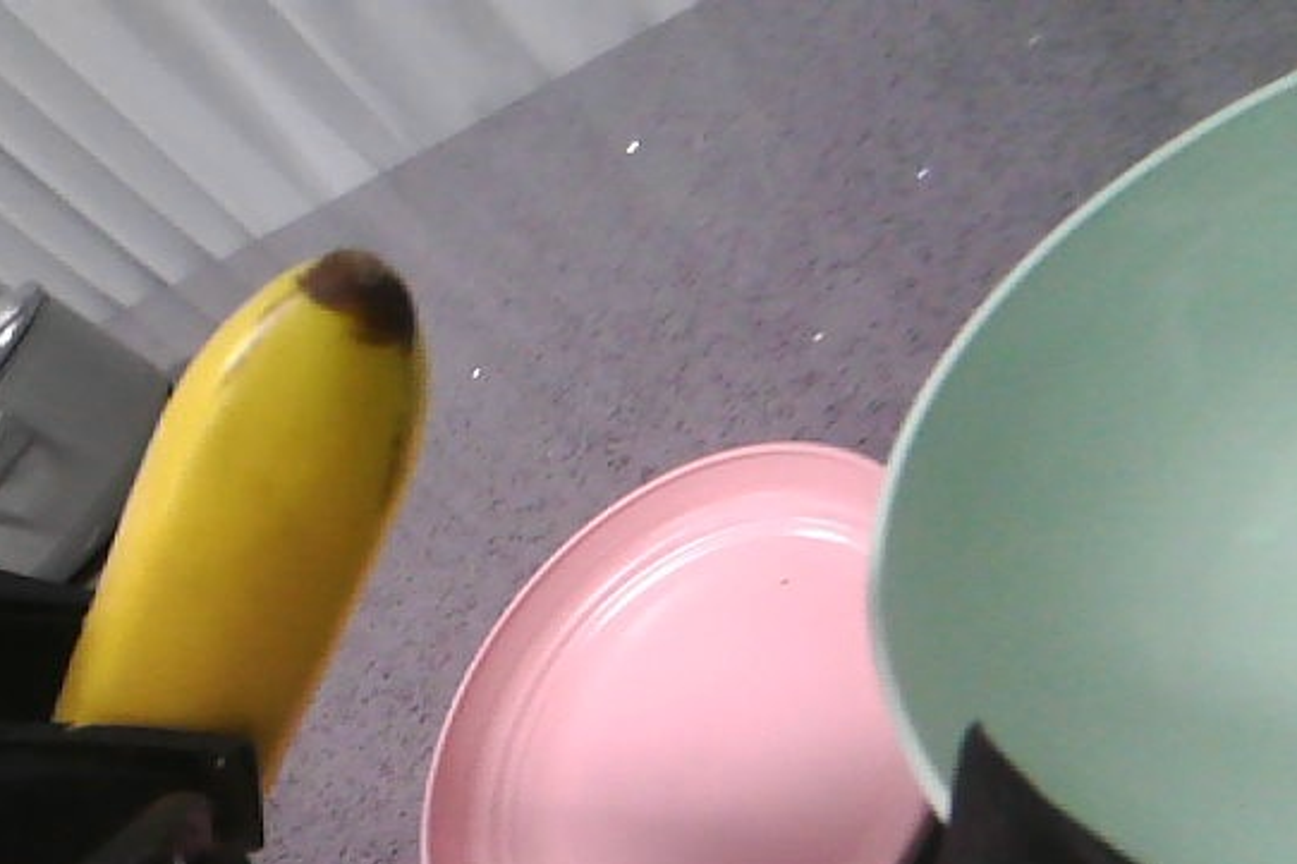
Q1. teleop here, will the banana at column 278, row 460 fit between the pads at 20 millimeters open?
A1. Nope

Q2. What is the real-world size of the banana at column 278, row 460 at its longest?
A2. 75 millimeters

Q3. What distance is the plate at column 673, row 800 from the camera at?
A3. 363 millimeters

Q4. What distance is the banana at column 278, row 460 from the camera at?
A4. 163 millimeters

Q5. I want to know how far the plate at column 673, row 800 is from the banana at column 278, row 460.
A5. 231 millimeters

